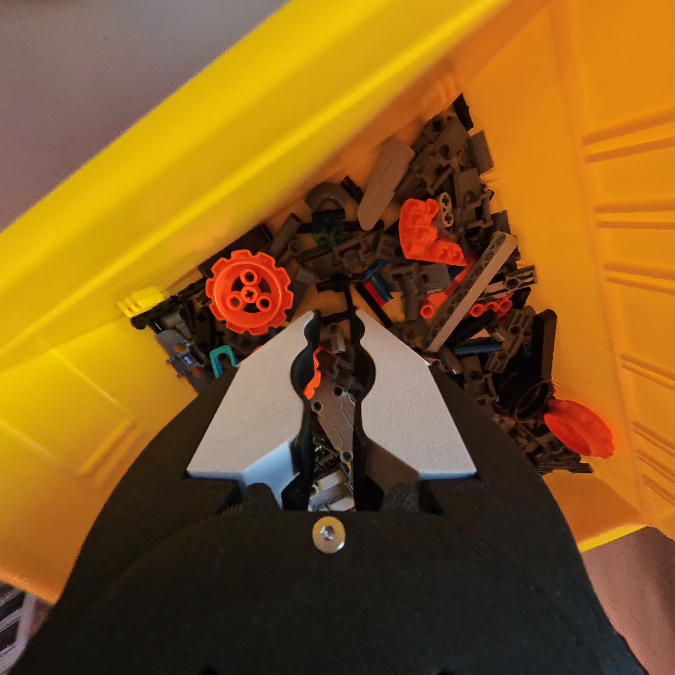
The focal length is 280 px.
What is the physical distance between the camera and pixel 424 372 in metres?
0.09

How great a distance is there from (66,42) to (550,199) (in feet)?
0.64

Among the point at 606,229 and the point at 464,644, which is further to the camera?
the point at 606,229

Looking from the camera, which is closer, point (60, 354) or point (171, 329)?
point (60, 354)

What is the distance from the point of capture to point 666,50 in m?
0.07

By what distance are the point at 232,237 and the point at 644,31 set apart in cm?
13.3

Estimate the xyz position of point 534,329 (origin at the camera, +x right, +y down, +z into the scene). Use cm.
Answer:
(10.7, -0.4, 15.4)

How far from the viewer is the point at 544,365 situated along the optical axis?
160mm

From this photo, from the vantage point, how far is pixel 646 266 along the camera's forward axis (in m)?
0.10

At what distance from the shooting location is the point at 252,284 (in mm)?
134

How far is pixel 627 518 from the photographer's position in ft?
0.60

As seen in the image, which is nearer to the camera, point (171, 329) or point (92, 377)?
point (92, 377)

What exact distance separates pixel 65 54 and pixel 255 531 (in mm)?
179

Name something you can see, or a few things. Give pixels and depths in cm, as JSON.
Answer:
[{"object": "orange angled beam", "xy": [420, 233], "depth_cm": 12.6}, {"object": "yellow bin", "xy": [255, 128], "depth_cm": 4.9}, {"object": "orange gear wheel", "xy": [249, 292], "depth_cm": 13.8}, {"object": "long light grey beam", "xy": [475, 288], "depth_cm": 14.3}]

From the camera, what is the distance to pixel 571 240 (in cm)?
11.4

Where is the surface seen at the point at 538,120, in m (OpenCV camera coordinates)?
(0.070, -0.076, 0.099)

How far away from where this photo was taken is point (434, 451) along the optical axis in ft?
0.22

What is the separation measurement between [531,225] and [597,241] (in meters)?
0.03
